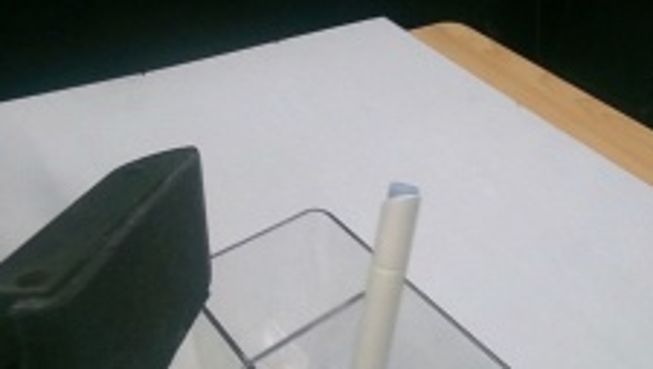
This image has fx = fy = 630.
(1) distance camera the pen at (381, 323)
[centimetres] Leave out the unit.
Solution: 22.3
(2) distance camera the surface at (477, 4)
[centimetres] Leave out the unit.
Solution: 137.3
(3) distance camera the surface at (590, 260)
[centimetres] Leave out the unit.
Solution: 37.4
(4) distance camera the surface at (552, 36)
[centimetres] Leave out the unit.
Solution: 165.1
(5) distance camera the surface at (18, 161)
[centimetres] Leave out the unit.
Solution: 44.2
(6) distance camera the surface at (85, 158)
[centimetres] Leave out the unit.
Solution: 44.6
